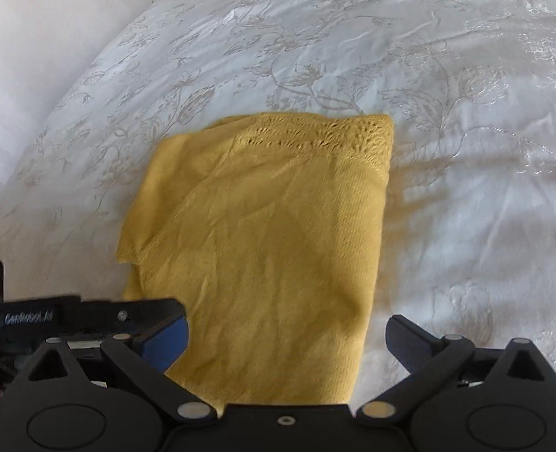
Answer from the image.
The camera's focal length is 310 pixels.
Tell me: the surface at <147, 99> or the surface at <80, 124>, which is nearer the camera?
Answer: Of the surface at <80, 124> and the surface at <147, 99>, the one nearer the lens is the surface at <147, 99>.
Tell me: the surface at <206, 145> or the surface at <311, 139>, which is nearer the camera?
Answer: Of the surface at <311, 139> and the surface at <206, 145>, the one nearer the lens is the surface at <311, 139>.
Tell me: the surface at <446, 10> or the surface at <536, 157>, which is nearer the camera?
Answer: Of the surface at <536, 157> and the surface at <446, 10>, the one nearer the lens is the surface at <536, 157>.
